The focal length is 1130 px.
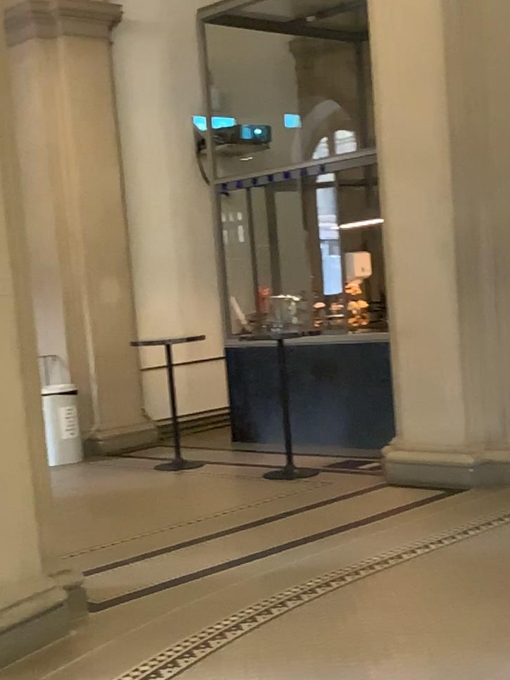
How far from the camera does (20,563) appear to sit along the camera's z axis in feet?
16.0

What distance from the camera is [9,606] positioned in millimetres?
4816

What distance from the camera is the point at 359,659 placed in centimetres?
434

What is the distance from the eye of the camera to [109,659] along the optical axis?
4.49 m
